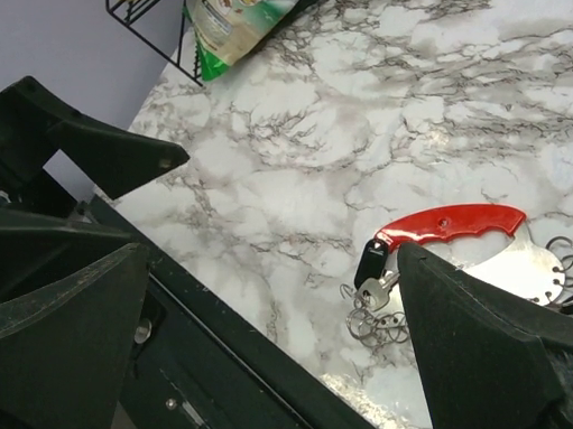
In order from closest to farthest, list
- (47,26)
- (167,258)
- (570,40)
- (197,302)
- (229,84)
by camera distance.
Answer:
(570,40) → (197,302) → (167,258) → (229,84) → (47,26)

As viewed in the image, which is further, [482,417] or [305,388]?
[305,388]

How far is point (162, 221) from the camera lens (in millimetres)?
601

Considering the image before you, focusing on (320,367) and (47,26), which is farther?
(47,26)

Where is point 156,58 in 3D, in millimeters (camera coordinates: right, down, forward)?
(-239, -286, 795)

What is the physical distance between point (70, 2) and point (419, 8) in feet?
1.790

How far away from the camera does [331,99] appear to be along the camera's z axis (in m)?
0.490

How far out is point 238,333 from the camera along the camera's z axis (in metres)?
0.446

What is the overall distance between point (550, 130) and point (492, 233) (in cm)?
9.1

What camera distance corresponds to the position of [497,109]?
36.4 centimetres

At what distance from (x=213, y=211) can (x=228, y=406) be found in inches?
8.82

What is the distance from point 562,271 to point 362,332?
6.02 inches

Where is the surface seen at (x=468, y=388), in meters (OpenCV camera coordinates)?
(0.038, 0.036, 0.093)

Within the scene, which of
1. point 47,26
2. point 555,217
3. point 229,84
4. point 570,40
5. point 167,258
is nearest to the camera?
point 555,217

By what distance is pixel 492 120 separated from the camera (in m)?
0.363

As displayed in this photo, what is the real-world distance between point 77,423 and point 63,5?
0.751m

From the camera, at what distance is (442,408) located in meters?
0.109

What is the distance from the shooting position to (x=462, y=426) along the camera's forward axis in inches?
3.81

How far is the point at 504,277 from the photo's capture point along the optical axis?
1.029ft

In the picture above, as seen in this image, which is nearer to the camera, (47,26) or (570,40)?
(570,40)

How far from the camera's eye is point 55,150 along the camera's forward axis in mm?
303

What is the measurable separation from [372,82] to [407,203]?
0.501 ft

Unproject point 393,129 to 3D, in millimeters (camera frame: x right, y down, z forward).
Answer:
(103, -83, 423)
